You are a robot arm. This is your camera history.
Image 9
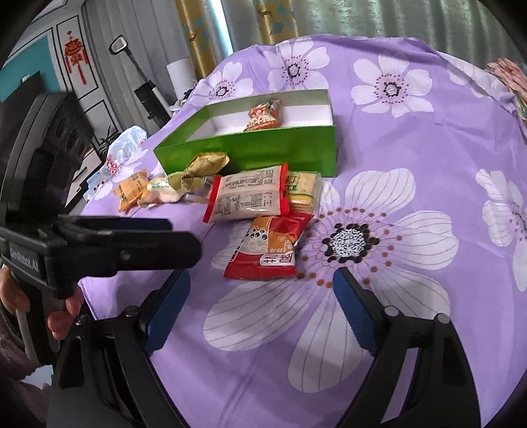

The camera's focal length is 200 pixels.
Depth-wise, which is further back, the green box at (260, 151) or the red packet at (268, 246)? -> green box
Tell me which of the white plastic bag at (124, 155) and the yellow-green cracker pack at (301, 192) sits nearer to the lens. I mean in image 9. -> yellow-green cracker pack
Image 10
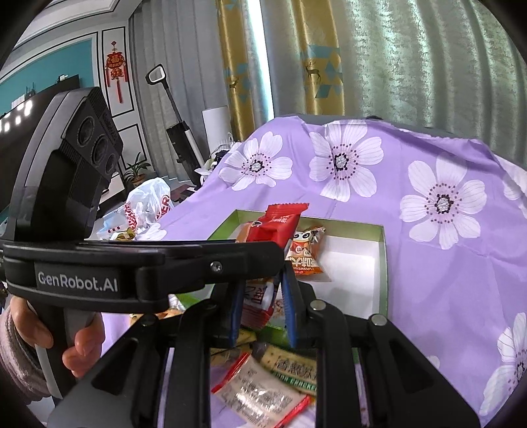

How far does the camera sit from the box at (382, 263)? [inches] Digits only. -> 9.4
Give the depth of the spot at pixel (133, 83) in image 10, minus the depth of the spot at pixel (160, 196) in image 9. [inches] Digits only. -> 52.5
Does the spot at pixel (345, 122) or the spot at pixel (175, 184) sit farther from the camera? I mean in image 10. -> spot at pixel (175, 184)
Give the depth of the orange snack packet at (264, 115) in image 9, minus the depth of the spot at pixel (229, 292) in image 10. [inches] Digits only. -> 9.5
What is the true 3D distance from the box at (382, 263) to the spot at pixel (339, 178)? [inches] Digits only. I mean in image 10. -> 13.0
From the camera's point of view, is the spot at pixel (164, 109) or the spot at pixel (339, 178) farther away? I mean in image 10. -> spot at pixel (164, 109)
